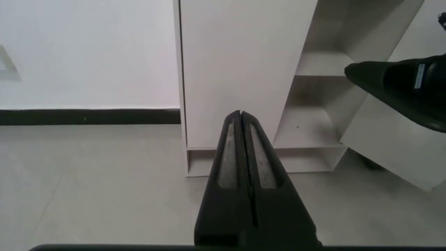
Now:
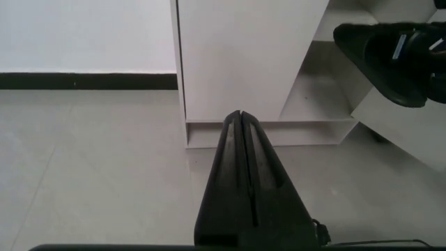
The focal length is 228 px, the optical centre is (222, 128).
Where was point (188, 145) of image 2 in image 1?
[189, 173]
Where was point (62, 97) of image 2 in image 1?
[71, 131]
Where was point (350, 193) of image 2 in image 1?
[348, 218]
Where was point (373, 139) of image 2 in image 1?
[365, 166]
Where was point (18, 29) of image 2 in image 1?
[41, 72]
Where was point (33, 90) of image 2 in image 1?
[45, 125]
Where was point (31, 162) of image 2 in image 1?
[37, 192]
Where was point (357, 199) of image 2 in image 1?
[355, 224]
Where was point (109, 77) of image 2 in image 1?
[117, 112]
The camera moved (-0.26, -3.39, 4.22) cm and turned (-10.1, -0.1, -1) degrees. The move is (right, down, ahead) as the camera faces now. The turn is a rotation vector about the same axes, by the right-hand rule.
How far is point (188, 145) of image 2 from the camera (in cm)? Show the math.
Match in image 1: (189, 173)
Lens distortion: small
With the camera's turn undone = (189, 173) rotated by (10.1, 0.1, 1) degrees = (190, 132)
Parallax in y = 132 − 145 = -13 px
Pixels from centre = 132 − 128 = 4 px
Depth = (focal length × move down − pixels from centre × move ahead) / parallax = (228 × (-3.39) − 4 × 4.22) / (-13) = (-772.92 − 16.88) / (-13) = -789.8 / (-13) = 60.8 cm
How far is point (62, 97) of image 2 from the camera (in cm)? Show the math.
Match in image 1: (71, 131)
Lens distortion: small
With the camera's turn undone = (71, 131) rotated by (10.1, 0.1, 1) degrees = (70, 88)
Parallax in y = 88 − 97 = -9 px, too small to triangulate
Depth by eye ≈ 67.8 cm
